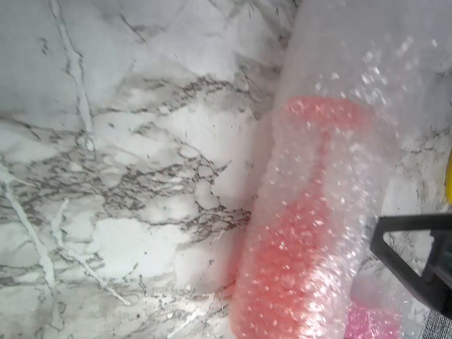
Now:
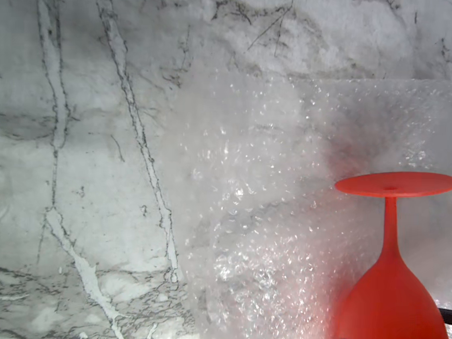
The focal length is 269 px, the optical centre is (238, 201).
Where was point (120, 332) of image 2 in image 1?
[18, 203]
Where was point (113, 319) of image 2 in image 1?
[6, 185]
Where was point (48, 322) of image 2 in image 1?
out of view
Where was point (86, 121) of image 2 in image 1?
out of view
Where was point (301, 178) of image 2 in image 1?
[239, 57]
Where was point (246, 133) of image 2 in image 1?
out of view
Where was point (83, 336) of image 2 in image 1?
out of view
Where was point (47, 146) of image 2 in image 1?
out of view
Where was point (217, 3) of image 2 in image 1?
out of view
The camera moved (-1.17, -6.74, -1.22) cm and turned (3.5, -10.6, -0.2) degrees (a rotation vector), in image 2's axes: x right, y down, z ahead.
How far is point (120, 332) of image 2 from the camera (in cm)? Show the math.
Same point in image 1: (18, 203)
Lens distortion: small, but non-square pixels can throw off triangulation
Depth: about 16.8 cm
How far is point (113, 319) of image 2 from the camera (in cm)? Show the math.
Same point in image 1: (6, 185)
Lens distortion: small, but non-square pixels can throw off triangulation
Depth: about 16.5 cm
